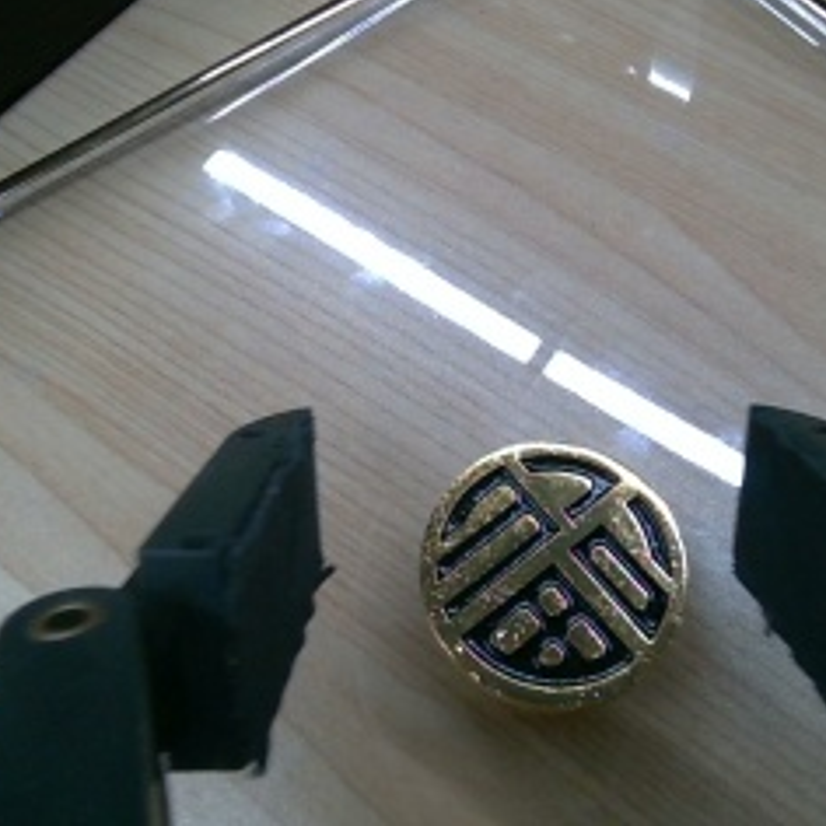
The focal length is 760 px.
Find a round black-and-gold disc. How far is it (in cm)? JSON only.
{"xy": [554, 558], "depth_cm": 11.4}
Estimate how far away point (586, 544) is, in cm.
11.5
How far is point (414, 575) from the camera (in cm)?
12.3
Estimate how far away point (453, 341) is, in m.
0.139
